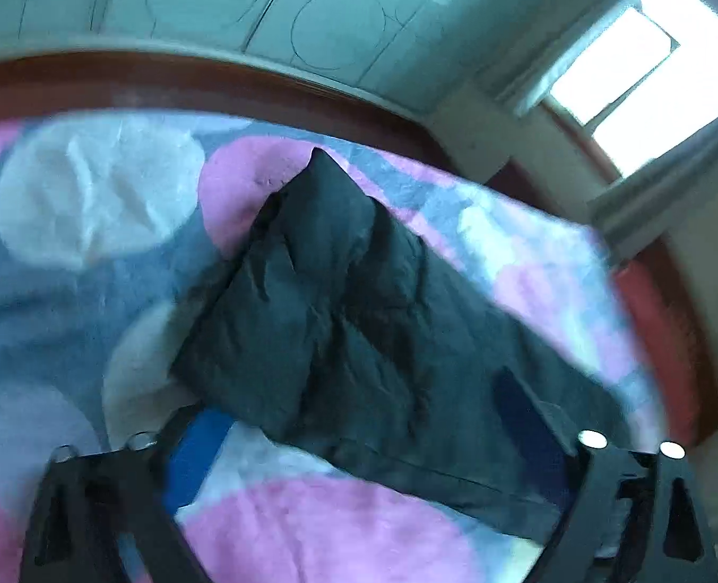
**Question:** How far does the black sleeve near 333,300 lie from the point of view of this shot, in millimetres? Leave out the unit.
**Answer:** 132

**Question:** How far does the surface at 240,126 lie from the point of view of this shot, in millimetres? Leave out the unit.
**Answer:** 170

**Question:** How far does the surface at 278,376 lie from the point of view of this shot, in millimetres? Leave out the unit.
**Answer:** 103

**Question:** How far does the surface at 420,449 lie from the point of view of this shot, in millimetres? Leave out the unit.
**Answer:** 115

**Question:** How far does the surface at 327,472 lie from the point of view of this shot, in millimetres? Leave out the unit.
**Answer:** 105

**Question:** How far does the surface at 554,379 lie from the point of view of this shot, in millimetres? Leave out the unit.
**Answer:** 199

